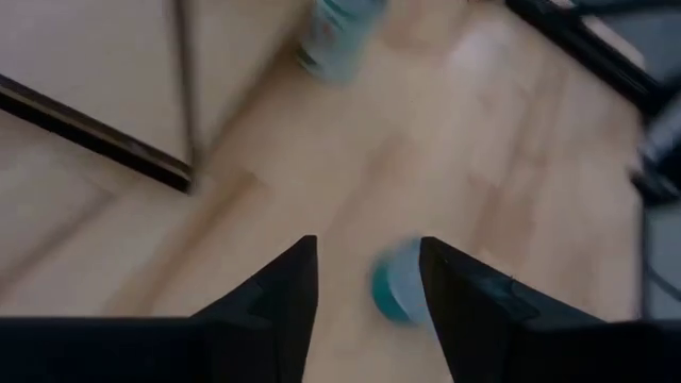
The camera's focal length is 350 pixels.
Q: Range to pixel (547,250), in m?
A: Somewhere near 0.369 meters.
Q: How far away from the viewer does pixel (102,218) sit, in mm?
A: About 235 millimeters from the camera.
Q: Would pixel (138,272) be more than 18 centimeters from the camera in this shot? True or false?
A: true
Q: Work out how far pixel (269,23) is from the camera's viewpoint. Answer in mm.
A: Roughly 300 millimeters.
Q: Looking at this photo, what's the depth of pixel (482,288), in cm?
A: 7.1 centimeters from the camera.
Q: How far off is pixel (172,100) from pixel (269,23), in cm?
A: My estimate is 11.7 centimeters.
